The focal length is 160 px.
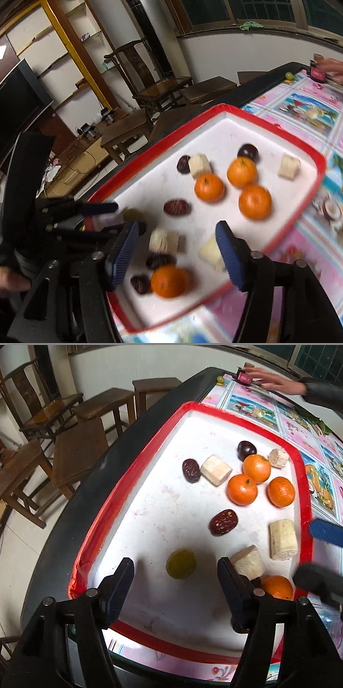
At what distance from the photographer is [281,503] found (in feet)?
0.514

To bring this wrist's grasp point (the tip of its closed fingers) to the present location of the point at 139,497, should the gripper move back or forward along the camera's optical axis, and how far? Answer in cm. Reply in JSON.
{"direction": "forward", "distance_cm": 3.5}

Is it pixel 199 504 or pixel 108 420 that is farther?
pixel 108 420

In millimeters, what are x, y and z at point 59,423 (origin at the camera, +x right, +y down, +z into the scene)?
(-818, -674, 819)

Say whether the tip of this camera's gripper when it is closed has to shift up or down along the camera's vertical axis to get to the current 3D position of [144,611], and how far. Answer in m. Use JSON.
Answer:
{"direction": "down", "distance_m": 0.045}

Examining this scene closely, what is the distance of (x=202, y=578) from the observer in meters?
0.135

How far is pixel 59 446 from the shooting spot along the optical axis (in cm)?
57.8

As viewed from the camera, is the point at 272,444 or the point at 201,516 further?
the point at 272,444

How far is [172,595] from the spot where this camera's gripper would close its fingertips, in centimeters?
3.2

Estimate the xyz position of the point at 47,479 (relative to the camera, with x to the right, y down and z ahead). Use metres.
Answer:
(-0.903, -0.271, 0.912)

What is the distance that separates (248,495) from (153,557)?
0.109 meters

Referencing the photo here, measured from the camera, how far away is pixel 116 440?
202 mm

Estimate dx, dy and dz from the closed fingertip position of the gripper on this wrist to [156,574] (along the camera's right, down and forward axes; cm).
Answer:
(-1.6, 1.4, 0.4)

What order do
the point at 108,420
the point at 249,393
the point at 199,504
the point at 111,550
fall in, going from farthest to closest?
the point at 108,420
the point at 249,393
the point at 199,504
the point at 111,550

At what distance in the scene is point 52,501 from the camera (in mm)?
875

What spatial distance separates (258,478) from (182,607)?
158mm

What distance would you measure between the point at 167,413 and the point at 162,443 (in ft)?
0.330

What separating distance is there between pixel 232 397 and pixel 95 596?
1.482 feet

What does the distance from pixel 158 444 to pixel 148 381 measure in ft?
4.001

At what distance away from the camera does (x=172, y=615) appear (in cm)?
12.0

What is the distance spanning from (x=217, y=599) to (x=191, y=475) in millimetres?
126

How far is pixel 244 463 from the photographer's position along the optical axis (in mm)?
173

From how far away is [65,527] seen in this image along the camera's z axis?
0.147 meters

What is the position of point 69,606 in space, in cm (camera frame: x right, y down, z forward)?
(-5.4, 4.7, 6.3)

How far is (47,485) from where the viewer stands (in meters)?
1.028

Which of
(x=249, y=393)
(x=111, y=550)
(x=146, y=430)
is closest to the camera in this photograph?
(x=111, y=550)

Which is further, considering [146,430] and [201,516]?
[146,430]
